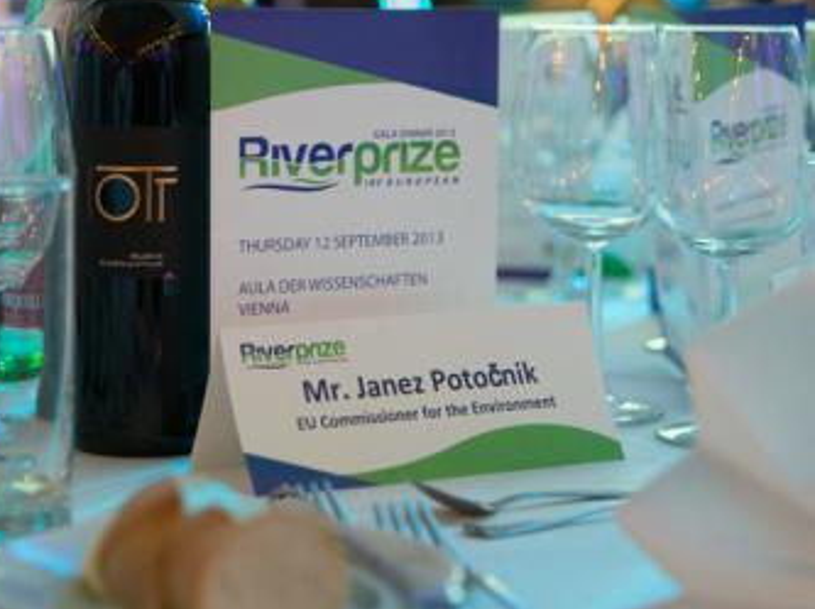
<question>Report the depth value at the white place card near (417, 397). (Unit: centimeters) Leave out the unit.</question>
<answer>132.2</answer>
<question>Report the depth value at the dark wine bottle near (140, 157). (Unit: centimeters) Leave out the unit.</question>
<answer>133.6</answer>
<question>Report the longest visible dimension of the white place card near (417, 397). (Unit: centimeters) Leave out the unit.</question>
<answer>18.4</answer>
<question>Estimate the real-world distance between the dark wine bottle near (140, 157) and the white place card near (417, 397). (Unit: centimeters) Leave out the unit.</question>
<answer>17.7</answer>
